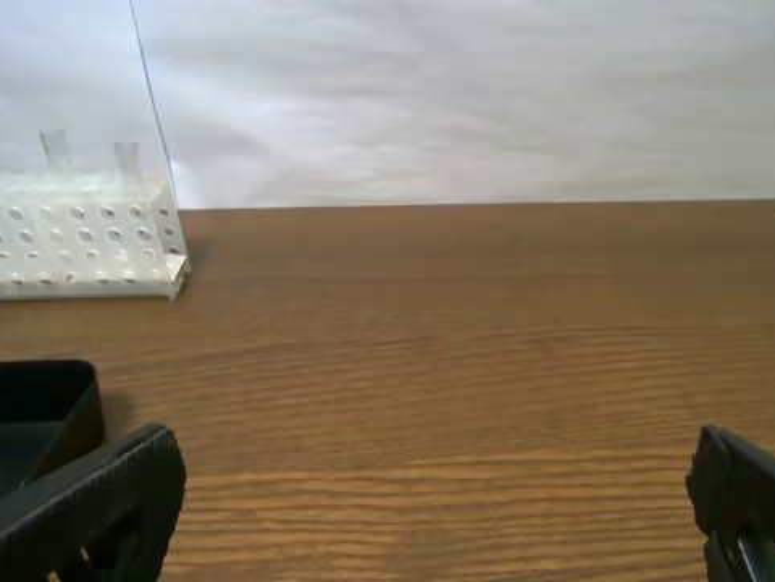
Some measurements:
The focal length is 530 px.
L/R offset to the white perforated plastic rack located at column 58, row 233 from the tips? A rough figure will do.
32 cm to the left

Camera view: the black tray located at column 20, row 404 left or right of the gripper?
left

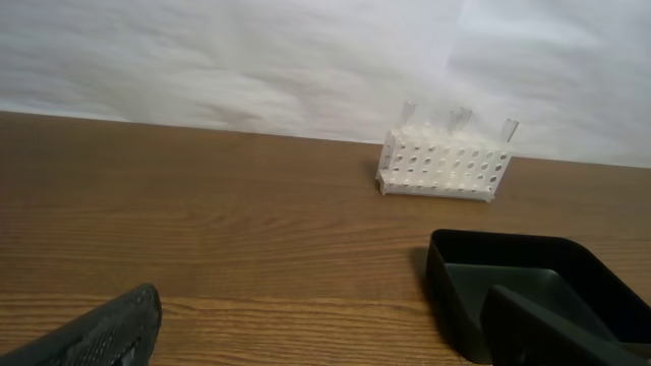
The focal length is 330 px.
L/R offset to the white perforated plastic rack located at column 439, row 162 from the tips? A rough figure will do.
16 cm to the right

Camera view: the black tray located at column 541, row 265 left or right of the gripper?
right

